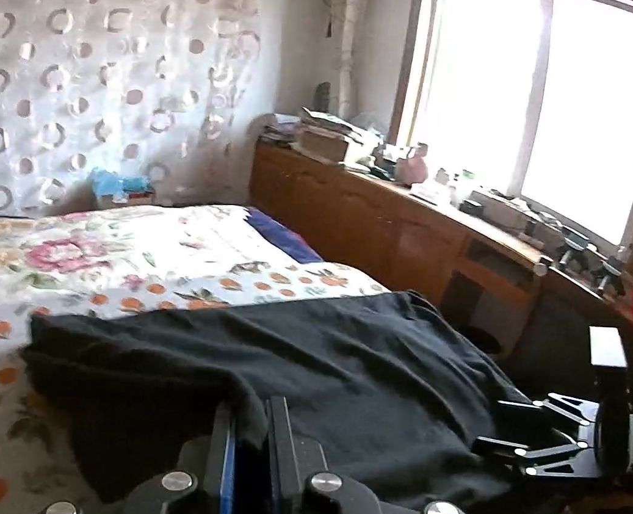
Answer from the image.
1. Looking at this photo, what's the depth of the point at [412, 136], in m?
I'd estimate 2.018 meters.
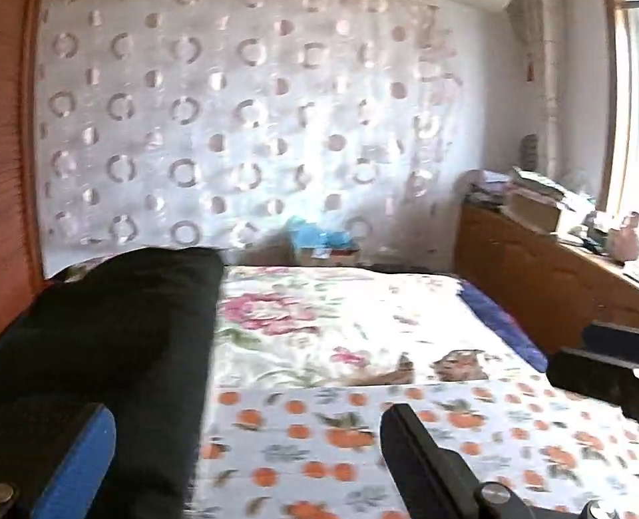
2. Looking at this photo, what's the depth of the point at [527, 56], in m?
I'd estimate 1.987 meters.
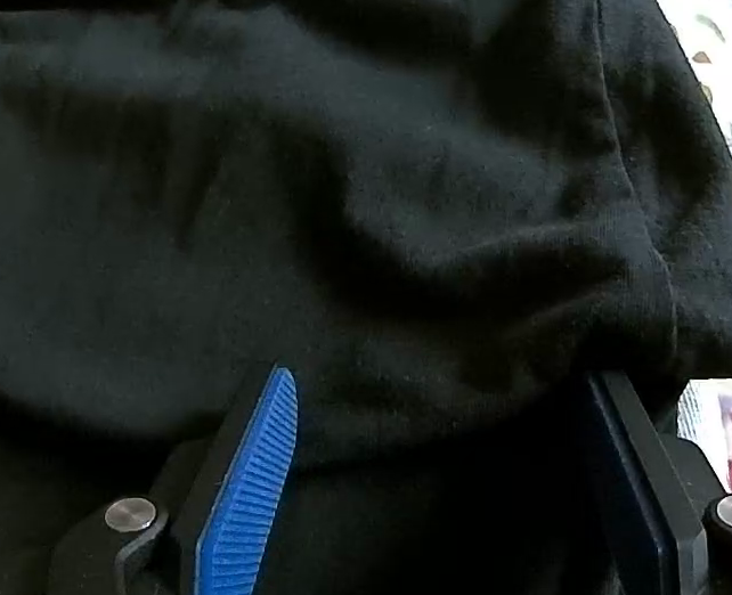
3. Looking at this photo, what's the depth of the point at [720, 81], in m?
I'd estimate 0.514 meters.
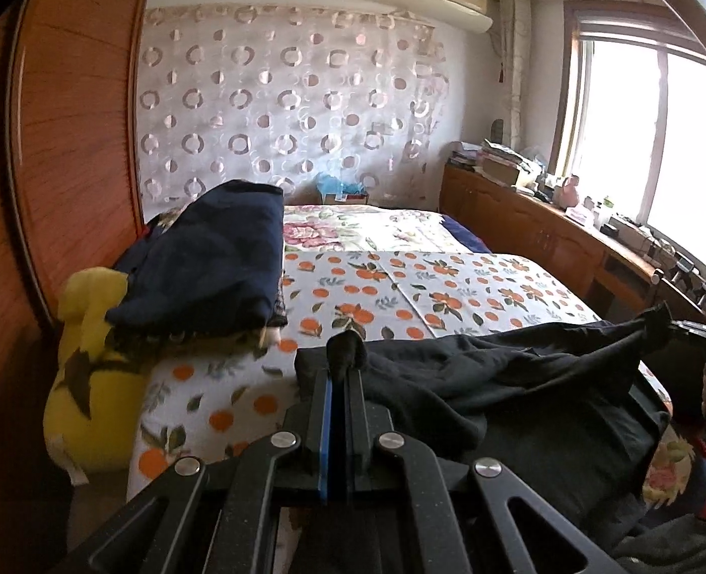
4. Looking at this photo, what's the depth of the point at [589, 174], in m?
I'd estimate 1.565 meters.
